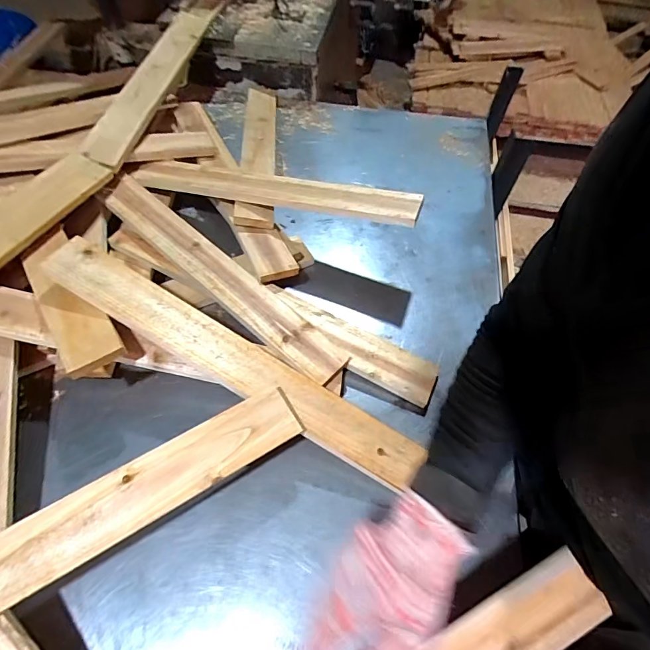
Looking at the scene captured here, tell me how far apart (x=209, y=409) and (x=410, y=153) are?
64.9 centimetres

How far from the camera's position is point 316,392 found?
0.472 m

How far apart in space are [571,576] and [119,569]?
0.418 metres

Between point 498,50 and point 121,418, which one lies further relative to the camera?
point 498,50

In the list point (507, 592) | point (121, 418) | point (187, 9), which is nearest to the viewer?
point (507, 592)

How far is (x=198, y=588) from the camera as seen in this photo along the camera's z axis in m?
0.413

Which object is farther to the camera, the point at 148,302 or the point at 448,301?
the point at 448,301

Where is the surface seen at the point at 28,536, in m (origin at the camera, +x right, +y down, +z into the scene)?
(-0.257, 0.183, 0.349)

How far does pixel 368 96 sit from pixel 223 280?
7.581 feet

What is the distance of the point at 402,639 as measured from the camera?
27.8 centimetres

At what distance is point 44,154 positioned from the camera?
0.623 m

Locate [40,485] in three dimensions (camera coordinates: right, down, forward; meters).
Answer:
(-0.321, 0.181, 0.454)

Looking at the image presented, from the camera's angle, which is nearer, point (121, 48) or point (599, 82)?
point (121, 48)

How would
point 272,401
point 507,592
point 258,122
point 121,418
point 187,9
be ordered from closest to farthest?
point 507,592
point 272,401
point 121,418
point 258,122
point 187,9

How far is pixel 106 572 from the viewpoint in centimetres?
41.3

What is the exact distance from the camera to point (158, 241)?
0.571 meters

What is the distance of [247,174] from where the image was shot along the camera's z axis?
63.5 centimetres

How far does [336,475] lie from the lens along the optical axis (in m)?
0.485

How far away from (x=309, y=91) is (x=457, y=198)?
0.443 m

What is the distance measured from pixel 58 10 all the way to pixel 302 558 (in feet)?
5.247

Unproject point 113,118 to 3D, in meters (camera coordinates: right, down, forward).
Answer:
(-0.356, -0.348, 0.679)

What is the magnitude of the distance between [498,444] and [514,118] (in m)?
1.987

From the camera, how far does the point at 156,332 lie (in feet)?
1.498
